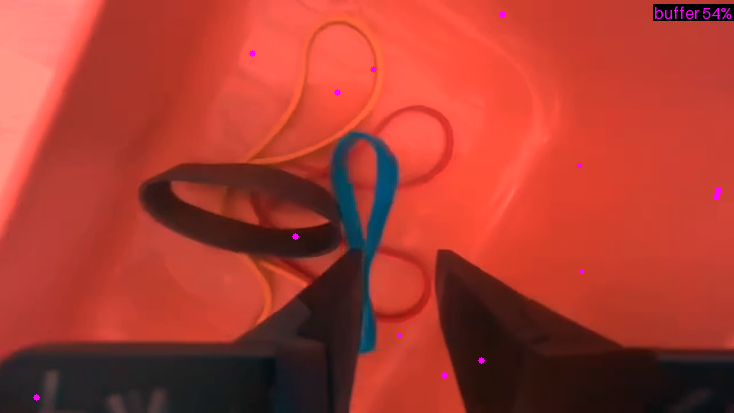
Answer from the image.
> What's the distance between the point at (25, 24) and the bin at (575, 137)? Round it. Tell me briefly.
Around 7 in.
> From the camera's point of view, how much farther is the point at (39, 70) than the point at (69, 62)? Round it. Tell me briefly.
Roughly 2 in farther from the camera.
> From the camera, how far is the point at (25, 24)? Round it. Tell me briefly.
5 in.
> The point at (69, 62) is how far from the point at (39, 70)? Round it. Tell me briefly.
Roughly 3 in.
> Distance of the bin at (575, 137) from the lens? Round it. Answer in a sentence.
That's 5 in.
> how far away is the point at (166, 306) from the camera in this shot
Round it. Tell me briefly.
Roughly 5 in.
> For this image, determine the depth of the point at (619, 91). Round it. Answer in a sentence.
The camera is 4 in from the point at (619, 91).
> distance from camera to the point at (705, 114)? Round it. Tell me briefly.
Roughly 4 in from the viewpoint.
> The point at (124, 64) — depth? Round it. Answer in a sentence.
The depth is 3 in.
